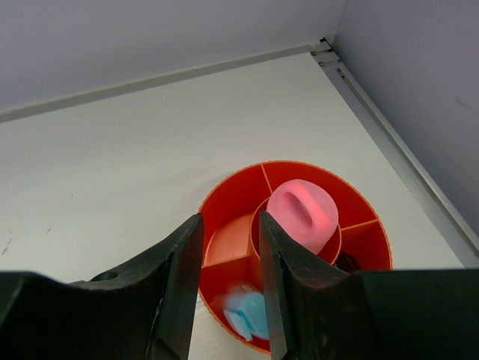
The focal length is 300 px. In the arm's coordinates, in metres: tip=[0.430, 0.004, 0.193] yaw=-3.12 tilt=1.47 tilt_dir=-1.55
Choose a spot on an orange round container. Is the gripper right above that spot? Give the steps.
Orange round container: pixel (225, 190)
Going straight down, the gripper lands at: (236, 275)
Gap right in the image ≈ -0.009 m
Gap up in the image ≈ 0.071 m
Image right, in the arm's axes = (cos(yaw), sin(yaw)) = (cos(-3.12), sin(-3.12)) = (-1.000, -0.022)
Image up, in the arm's axes = (-sin(yaw), cos(yaw)) = (0.022, -1.000)
Move = gap right * image right + gap up * image up = -0.009 * (-1.000, -0.022) + 0.071 * (0.022, -1.000) = (0.011, -0.071) m
Goal = tip + move = (0.430, 0.004) + (0.011, -0.071) = (0.441, -0.067) m
Length of the move = sqrt(0.011^2 + (-0.071)^2) = 0.072 m
Lined up (within 0.02 m)? 0.072 >= 0.02, so no
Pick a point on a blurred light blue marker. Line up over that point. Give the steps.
Blurred light blue marker: pixel (251, 313)
Going straight down, the gripper lands at: (236, 275)
Gap right in the image ≈ 0.010 m
Gap up in the image ≈ -0.027 m
Image right, in the arm's axes = (cos(yaw), sin(yaw)) = (cos(-3.12), sin(-3.12)) = (-1.000, -0.022)
Image up, in the arm's axes = (-sin(yaw), cos(yaw)) = (0.022, -1.000)
Move = gap right * image right + gap up * image up = 0.010 * (-1.000, -0.022) + (-0.027) * (0.022, -1.000) = (-0.011, 0.027) m
Goal = tip + move = (0.430, 0.004) + (-0.011, 0.027) = (0.419, 0.031) m
Length of the move = sqrt((-0.011)^2 + 0.027^2) = 0.029 m
Already lined up (within 0.02 m)? 0.029 >= 0.02, so no
